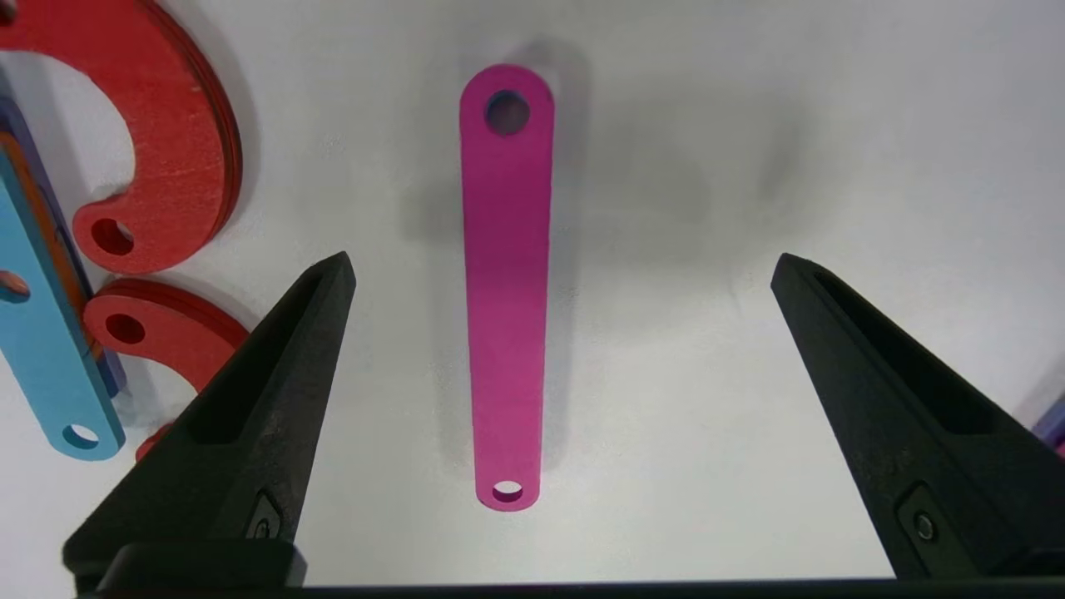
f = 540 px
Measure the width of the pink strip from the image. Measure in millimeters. 20 mm.
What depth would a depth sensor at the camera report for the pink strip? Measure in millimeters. 131 mm.
